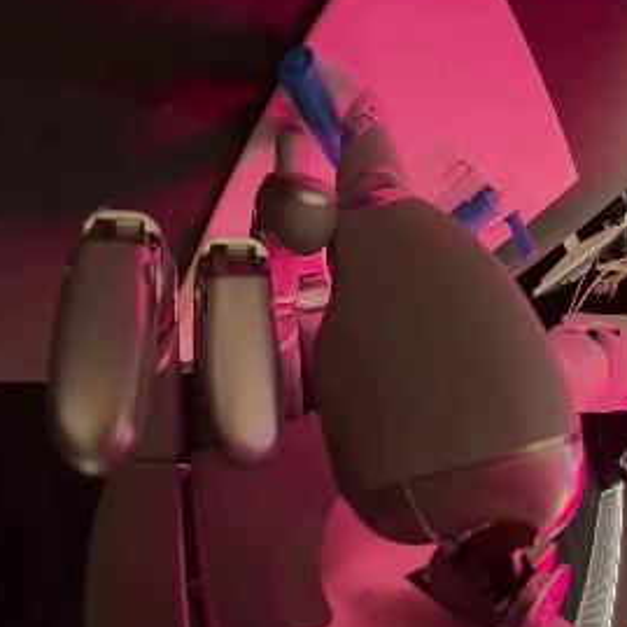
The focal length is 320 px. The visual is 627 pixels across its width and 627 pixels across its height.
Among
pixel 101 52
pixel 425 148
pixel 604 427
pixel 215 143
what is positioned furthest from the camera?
pixel 604 427

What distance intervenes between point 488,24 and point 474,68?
2.2 cm

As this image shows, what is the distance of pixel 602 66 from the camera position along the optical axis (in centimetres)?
13.6

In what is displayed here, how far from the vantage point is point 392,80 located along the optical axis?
119mm

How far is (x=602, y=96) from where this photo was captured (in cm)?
16.7

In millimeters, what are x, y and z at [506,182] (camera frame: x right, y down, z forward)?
(168, -85, 228)

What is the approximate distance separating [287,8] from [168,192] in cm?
9.5

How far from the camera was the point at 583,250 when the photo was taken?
1161 millimetres

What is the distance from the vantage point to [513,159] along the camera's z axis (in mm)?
202

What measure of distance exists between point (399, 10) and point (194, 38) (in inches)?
3.09

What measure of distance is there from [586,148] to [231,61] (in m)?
0.36

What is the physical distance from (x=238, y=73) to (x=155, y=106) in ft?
0.12

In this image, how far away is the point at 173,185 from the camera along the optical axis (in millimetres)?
145

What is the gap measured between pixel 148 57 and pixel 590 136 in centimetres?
37.2

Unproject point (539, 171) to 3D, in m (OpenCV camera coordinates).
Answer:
(0.215, -0.100, 0.233)

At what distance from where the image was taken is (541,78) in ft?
0.45

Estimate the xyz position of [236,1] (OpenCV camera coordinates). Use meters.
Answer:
(-0.029, -0.082, 0.082)

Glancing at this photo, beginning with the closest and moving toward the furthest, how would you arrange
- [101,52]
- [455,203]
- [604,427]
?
[101,52] < [455,203] < [604,427]

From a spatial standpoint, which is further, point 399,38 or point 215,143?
point 215,143

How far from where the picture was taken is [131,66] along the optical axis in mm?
90

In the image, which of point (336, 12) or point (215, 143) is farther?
point (215, 143)

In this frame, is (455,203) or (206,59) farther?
(455,203)

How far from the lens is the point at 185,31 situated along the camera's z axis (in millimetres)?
86
